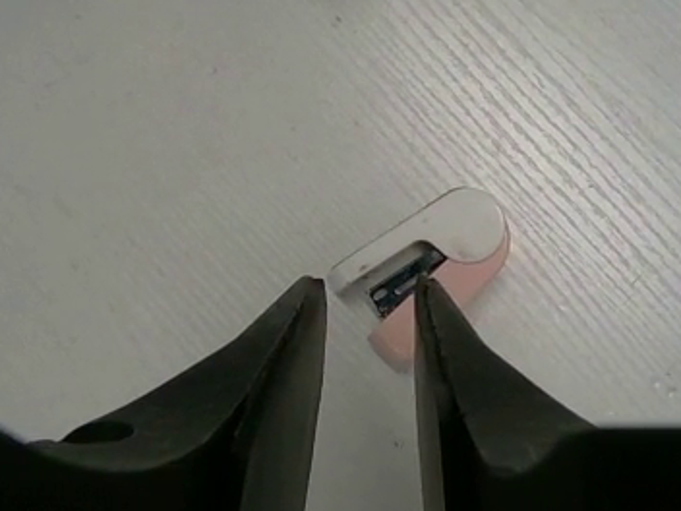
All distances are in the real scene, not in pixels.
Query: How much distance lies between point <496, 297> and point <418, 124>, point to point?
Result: 72 millimetres.
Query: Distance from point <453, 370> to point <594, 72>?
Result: 213 millimetres.
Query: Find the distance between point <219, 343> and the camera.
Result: 300 millimetres.
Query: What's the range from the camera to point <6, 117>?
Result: 323 millimetres.
